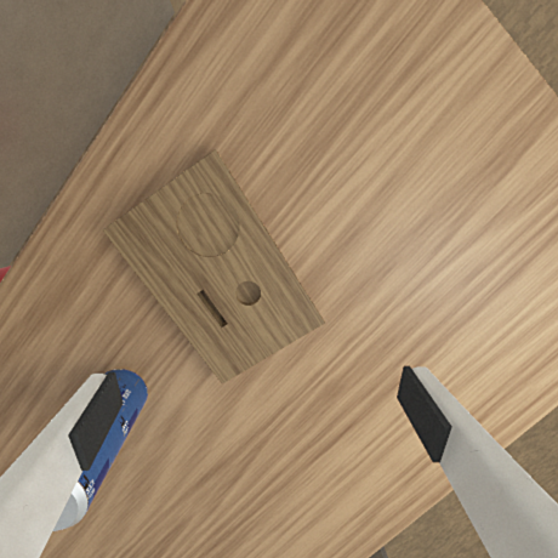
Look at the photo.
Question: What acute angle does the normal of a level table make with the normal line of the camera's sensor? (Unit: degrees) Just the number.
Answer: 14

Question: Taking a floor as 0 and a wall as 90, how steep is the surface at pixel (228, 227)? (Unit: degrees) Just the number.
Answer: 0

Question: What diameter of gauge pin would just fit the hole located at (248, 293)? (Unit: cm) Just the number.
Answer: 2.4

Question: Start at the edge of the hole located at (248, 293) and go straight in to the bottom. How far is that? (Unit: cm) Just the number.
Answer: 0.8

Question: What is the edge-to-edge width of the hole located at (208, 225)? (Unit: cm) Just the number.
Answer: 5.5

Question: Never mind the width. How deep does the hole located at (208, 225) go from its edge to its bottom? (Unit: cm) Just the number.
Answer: 0.3

